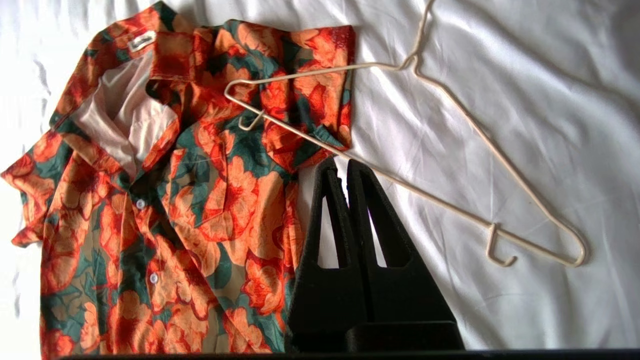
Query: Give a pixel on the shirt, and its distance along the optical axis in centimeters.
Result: (200, 200), 41.1 centimetres
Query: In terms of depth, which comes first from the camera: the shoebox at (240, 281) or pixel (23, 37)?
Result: shoebox not found
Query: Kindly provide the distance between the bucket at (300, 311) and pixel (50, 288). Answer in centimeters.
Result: not in this picture
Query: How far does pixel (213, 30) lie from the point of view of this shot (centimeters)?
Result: 43.1 centimetres
